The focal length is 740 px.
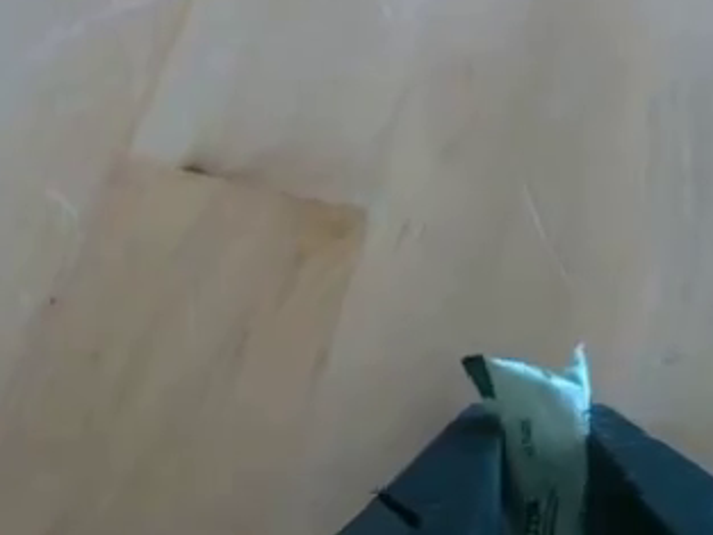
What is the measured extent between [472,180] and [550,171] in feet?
0.045

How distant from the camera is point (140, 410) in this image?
11.8 cm

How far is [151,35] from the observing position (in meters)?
0.145

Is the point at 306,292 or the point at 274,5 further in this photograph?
the point at 274,5

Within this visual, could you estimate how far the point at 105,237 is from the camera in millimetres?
130

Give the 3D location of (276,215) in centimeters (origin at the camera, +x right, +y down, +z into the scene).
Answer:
(-1.3, -0.9, 12.9)

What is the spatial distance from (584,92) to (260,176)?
0.194ft

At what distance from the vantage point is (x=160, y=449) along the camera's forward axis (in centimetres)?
11.6

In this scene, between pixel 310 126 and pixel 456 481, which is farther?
pixel 310 126

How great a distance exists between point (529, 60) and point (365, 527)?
9.7cm

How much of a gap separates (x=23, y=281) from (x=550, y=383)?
0.281 ft

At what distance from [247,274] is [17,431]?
1.61 inches

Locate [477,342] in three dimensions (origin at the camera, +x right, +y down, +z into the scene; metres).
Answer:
(0.019, 0.012, 0.116)

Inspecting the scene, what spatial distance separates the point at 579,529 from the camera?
9.2 cm

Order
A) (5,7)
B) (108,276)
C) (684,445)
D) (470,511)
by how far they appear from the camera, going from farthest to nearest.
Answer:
(5,7) > (108,276) > (684,445) > (470,511)

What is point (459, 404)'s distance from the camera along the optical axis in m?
0.113

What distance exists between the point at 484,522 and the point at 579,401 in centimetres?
3.1

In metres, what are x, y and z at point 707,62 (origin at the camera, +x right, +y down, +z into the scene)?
(0.065, -0.039, 0.132)

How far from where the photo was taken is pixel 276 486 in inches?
4.39

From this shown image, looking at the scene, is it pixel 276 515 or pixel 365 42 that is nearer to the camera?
pixel 276 515

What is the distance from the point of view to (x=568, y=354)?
0.114 m

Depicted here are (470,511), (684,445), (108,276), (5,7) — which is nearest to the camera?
(470,511)

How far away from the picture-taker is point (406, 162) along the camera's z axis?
13.0 centimetres
